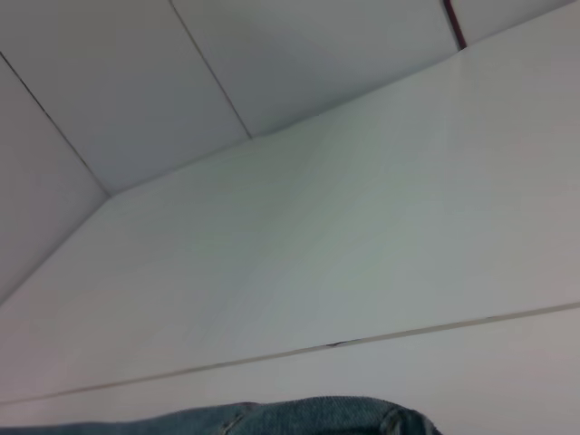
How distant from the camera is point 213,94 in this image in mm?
982

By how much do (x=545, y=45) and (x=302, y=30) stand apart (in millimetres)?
360

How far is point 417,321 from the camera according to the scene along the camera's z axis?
386 mm

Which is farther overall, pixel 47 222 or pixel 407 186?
pixel 47 222

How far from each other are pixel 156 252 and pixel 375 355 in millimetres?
480

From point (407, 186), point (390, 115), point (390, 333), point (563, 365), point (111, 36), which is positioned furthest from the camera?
point (111, 36)

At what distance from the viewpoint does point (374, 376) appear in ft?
1.183

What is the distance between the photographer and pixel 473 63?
2.590 ft

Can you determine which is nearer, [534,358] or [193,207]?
[534,358]

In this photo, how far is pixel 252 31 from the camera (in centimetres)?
89.4

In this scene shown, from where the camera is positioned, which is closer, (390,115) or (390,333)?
(390,333)

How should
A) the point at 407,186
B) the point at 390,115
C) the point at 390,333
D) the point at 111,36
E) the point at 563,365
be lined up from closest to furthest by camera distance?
1. the point at 563,365
2. the point at 390,333
3. the point at 407,186
4. the point at 390,115
5. the point at 111,36

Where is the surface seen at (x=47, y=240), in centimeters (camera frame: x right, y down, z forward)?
(-46.1, 4.0, 102.9)

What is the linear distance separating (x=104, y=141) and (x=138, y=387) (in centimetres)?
69.5

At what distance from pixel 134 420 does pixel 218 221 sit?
1.173 ft

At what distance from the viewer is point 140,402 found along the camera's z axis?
0.473m

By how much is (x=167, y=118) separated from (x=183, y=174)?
0.387 ft

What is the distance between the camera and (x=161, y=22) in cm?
92.2

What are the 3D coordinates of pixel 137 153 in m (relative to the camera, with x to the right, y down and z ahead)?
(-0.312, -0.129, 1.084)

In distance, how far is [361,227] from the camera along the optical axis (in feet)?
1.781

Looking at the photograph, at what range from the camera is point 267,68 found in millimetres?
926

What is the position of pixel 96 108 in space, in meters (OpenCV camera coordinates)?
(-0.374, -0.208, 1.037)

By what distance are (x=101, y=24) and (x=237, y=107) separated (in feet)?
0.868
